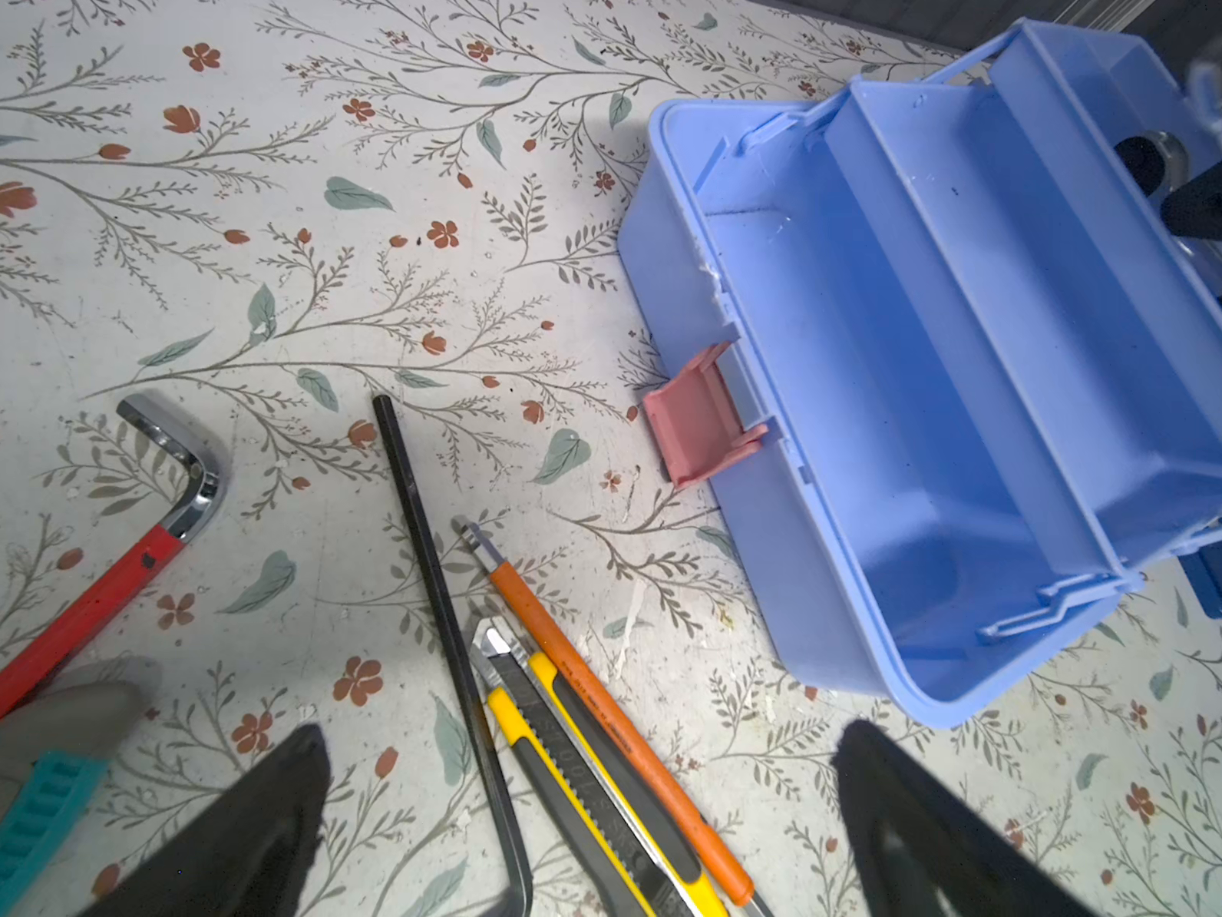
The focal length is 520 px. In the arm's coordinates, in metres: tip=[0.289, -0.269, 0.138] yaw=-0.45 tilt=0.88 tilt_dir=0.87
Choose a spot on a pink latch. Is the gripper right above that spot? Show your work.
Pink latch: at (691, 412)
Spot straight below the gripper: (489, 717)
Offset right in the picture ≈ 0.085 m
Offset up in the picture ≈ 0.121 m
Picture right, in the arm's axes = (cos(yaw), sin(yaw)) = (cos(-0.45), sin(-0.45)) = (0.900, -0.435)
Picture up, in the arm's axes = (-sin(yaw), cos(yaw)) = (0.435, 0.900)
Move = offset right × picture right + offset up × picture up = 0.085 × (0.900, -0.435) + 0.121 × (0.435, 0.900) = (0.129, 0.072) m
New position = tip + move = (0.289, -0.269) + (0.129, 0.072) = (0.418, -0.197) m
Distance to move = √(0.129² + 0.072²) = 0.148 m
Lined up (within 0.02 m)? 0.148 ≥ 0.02, so no
